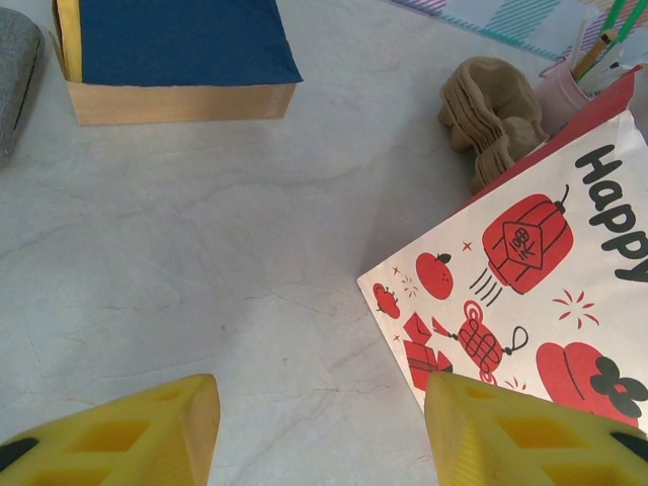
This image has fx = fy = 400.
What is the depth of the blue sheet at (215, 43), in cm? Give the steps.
Real size ≈ 19.8 cm
Opposite edges: (82, 43), (288, 43)
Apparent size = 288 − 82 = 206 px
Depth = focal length × real size / apparent size = 400 × 19.8 / 206 = 38.4 cm
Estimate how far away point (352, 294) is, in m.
0.40
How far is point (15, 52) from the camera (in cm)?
33.4
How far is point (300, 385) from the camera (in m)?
0.35
